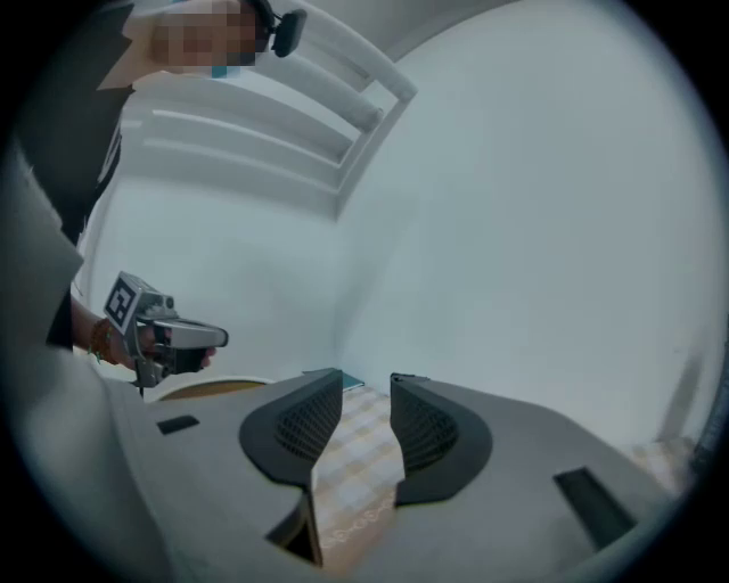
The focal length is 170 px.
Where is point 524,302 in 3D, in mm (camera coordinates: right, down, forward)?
(325, 26, 280)

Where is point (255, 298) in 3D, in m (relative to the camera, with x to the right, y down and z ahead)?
(-0.406, 0.034, 0.568)

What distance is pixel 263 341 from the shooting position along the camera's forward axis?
569mm

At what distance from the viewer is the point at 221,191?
49.4cm

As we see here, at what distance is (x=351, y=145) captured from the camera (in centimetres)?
78.8

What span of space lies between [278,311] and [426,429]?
66.3 cm

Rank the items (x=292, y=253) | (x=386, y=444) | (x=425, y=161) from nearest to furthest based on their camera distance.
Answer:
(x=386, y=444), (x=425, y=161), (x=292, y=253)

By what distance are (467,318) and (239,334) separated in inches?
27.73

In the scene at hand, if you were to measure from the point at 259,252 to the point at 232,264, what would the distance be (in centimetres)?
10.9

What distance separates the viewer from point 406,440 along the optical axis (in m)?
0.08

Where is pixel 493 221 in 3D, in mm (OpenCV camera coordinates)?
(294, -158, 329)

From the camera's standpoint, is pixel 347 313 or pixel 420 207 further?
pixel 347 313

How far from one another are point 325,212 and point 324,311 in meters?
0.48

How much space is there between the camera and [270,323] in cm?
59.4

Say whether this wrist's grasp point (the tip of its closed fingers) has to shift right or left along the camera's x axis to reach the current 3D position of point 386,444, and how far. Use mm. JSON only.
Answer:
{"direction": "right", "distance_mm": 50}

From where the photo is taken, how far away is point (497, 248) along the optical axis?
0.33 metres

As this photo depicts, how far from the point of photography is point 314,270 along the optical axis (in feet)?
2.42

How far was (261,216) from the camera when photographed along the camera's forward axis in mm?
598

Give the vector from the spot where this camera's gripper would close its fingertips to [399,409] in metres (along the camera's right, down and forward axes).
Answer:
(0.028, 0.022, -0.012)

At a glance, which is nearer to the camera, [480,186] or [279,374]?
[480,186]

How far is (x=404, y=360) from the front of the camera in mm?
483

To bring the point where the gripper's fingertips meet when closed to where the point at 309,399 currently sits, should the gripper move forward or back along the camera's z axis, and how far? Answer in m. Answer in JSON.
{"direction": "back", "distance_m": 0.035}

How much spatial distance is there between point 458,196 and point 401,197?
0.20 meters

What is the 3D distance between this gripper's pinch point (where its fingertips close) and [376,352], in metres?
0.49

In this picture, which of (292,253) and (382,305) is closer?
(382,305)

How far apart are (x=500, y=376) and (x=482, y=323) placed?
124 mm

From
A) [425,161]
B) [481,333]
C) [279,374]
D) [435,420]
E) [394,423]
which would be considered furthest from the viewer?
[279,374]
